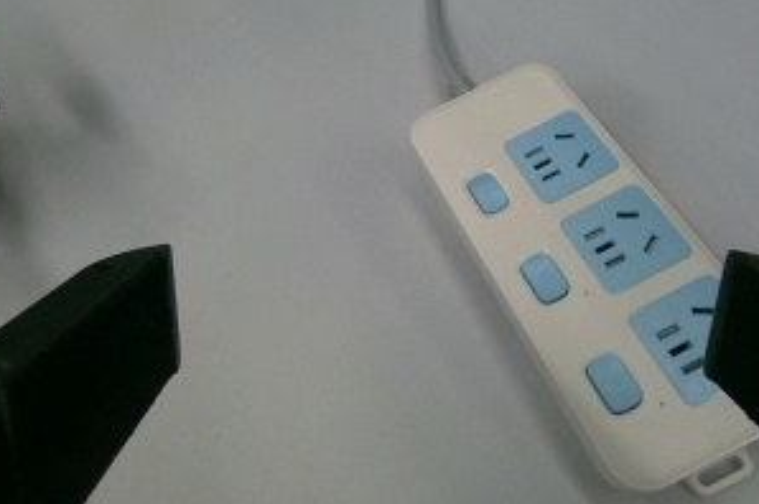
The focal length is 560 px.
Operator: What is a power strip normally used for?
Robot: It is used to plug several electrical devices into one wall outlet.
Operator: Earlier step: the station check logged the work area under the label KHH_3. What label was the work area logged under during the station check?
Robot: KHH_3
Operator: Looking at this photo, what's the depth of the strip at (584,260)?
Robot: 201 millimeters
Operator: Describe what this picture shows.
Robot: A white power strip with three light blue socket panels and three blue switches lies on a plain grey surface, with dark gripper fingers at the left and right edges.
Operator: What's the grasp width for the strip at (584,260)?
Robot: 71 millimeters
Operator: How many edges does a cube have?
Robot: A cube has twelve edges.
